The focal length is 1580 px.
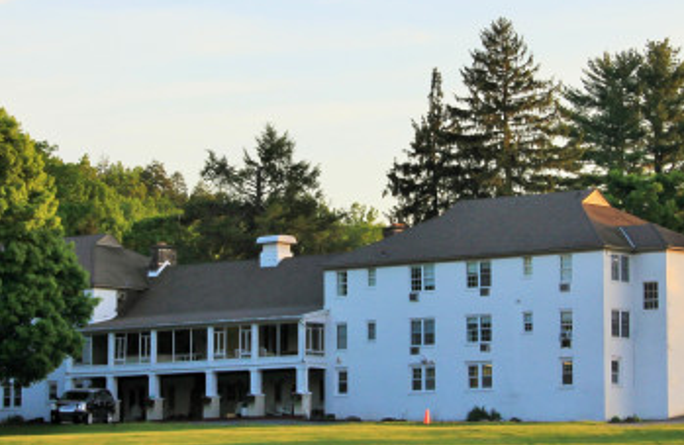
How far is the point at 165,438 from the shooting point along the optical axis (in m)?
50.3

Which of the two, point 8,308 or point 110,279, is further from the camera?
point 110,279

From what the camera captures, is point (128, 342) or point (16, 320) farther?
point (128, 342)

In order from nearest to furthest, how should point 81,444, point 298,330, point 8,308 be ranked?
point 81,444, point 8,308, point 298,330

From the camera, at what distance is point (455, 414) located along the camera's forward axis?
65632 mm

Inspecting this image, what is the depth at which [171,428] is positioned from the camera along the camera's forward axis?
2296 inches

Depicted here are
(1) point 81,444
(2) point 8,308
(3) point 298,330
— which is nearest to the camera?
(1) point 81,444

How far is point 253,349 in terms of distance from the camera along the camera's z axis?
238 ft

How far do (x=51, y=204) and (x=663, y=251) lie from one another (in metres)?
24.8

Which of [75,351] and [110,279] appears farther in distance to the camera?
[110,279]

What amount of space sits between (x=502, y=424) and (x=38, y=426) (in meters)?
22.5

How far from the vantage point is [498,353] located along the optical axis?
6495 cm

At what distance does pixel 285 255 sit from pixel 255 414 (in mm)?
11374

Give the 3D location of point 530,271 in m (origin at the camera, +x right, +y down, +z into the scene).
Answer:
(7.73, 2.01, 64.70)

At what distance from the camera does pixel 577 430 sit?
5295 centimetres

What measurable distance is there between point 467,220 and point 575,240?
6966 millimetres

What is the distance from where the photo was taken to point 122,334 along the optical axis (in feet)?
253

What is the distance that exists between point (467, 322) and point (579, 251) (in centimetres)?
606

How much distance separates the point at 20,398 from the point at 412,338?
804 inches

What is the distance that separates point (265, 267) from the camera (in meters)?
78.0

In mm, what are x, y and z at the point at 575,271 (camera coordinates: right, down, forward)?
(9393, 1974, 63397)

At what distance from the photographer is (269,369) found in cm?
7240

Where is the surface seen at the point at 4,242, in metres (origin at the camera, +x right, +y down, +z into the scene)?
(-13.21, 0.77, 61.93)
